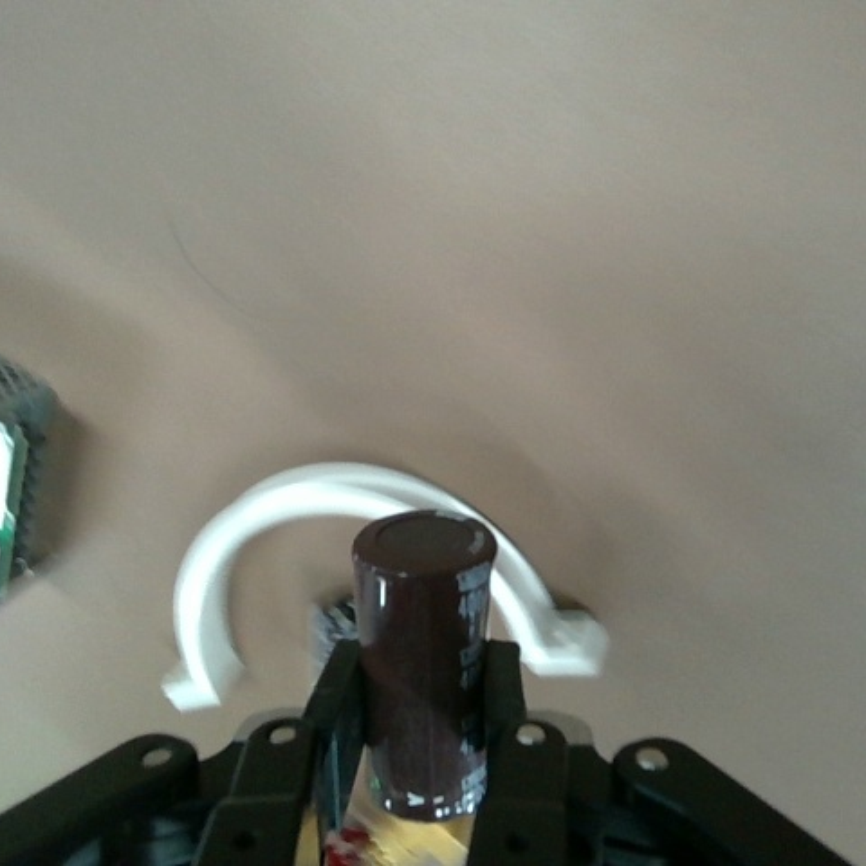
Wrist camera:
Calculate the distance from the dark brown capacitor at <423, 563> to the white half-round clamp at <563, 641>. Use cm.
~15.6 cm.
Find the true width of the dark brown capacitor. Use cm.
~2.4 cm.
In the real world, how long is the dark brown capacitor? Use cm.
~6.4 cm.
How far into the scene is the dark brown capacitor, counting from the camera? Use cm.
~13.4 cm.
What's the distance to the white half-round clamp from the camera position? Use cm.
~27.3 cm.
